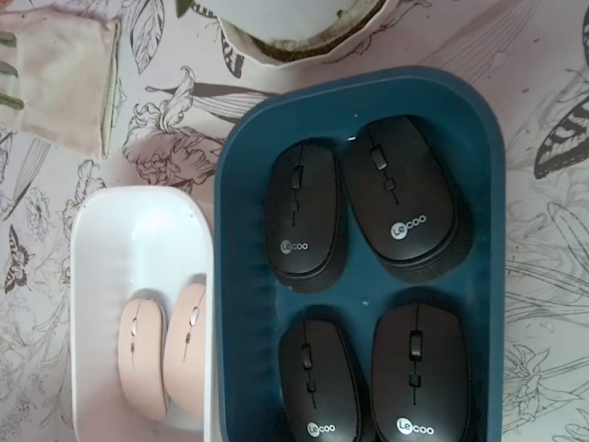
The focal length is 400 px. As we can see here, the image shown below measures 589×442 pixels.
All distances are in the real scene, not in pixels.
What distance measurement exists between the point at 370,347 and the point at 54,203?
40.1 centimetres

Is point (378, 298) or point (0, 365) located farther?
point (0, 365)

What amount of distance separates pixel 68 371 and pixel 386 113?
444 millimetres

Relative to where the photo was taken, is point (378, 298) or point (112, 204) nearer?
point (378, 298)

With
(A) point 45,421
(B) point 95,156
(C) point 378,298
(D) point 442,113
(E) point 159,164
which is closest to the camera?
(D) point 442,113

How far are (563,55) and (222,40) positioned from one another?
9.40 inches

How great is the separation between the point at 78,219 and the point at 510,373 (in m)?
0.34

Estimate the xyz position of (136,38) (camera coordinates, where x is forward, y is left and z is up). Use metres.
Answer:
(0.399, 0.158, 0.166)

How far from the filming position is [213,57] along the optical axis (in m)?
0.36

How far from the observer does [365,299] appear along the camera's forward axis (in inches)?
11.27

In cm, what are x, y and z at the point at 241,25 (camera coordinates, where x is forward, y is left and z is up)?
(28.6, 3.9, 12.2)

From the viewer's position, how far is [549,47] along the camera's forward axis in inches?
9.86

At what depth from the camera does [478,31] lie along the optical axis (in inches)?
10.48

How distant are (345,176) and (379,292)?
0.08 meters

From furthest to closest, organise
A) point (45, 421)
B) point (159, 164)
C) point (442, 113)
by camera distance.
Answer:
point (45, 421) > point (159, 164) > point (442, 113)

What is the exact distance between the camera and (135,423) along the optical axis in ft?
1.17

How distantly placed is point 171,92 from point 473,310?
303mm

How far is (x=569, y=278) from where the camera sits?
240 mm

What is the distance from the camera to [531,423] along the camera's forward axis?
243 mm

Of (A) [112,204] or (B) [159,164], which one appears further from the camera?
(B) [159,164]

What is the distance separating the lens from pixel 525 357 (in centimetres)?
24.7

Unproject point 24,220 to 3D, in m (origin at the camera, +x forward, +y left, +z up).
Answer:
(0.491, 0.357, 0.001)

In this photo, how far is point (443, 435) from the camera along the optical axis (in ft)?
0.76
